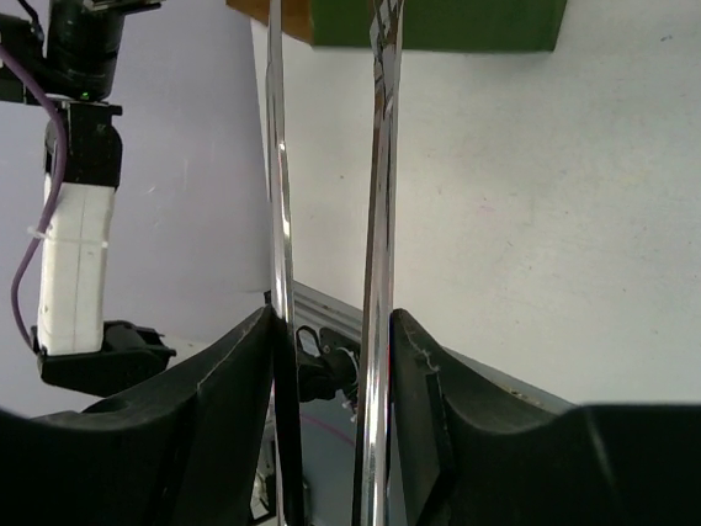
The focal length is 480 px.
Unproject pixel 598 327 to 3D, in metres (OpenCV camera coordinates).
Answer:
(0.237, 0.061, 0.457)

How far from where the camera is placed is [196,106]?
0.869 metres

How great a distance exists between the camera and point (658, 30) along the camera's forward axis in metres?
0.368

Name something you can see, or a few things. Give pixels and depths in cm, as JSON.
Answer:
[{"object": "bag", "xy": [440, 5], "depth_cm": 34.0}]

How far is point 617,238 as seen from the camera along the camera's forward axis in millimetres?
426

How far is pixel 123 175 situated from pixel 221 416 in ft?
2.736

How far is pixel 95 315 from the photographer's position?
50.5 centimetres

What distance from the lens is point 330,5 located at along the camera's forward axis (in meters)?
0.290

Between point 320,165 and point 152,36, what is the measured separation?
361 mm

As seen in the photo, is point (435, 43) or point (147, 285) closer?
point (435, 43)

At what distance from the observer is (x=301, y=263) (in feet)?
2.967

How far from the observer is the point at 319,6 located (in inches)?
11.29

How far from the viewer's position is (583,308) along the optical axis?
0.466 metres

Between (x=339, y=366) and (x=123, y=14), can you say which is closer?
(x=123, y=14)

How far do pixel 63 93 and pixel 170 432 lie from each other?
0.478m

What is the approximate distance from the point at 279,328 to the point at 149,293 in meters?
0.820

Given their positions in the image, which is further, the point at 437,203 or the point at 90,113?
the point at 437,203

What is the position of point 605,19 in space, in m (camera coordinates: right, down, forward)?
(0.212, -0.203, 0.396)
